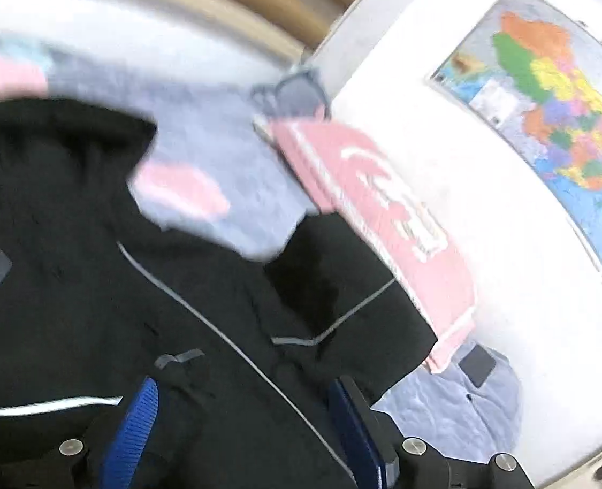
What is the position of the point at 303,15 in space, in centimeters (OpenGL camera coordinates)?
(4.0, 68.4, -81.3)

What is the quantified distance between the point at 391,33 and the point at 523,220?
659 millimetres

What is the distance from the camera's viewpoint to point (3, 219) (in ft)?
0.649

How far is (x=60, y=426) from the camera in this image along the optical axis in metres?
0.145

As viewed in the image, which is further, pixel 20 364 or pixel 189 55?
pixel 189 55

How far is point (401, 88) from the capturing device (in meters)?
0.991

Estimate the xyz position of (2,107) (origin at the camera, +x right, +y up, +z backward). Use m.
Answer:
(-0.310, 0.172, -0.228)

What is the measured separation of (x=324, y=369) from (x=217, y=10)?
82.5cm

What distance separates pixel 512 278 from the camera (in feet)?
2.682

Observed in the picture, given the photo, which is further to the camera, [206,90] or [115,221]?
[206,90]

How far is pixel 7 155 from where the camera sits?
9.25 inches

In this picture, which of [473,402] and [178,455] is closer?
[178,455]

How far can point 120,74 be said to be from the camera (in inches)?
22.92

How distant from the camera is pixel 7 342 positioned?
6.04 inches

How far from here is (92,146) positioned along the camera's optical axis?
33.2 centimetres

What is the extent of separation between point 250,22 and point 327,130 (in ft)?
1.207

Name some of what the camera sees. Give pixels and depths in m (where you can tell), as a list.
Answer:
- pink cloth (388,216): 0.699 m
- sleeve cuff (178,371): 0.242 m
- coloured map (569,125)
- jacket (38,313): 0.186 m

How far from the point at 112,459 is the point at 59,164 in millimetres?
344
